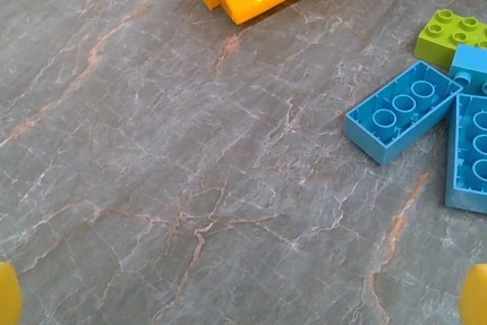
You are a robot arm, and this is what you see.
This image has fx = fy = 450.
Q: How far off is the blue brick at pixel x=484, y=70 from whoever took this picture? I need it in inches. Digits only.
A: 9.9
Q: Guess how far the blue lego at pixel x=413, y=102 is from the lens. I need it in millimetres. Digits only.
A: 256
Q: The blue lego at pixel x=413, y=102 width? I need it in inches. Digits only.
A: 1.4
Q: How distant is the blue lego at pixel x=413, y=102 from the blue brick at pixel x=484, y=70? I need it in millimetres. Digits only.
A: 43
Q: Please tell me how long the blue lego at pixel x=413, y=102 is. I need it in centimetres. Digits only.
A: 6.7
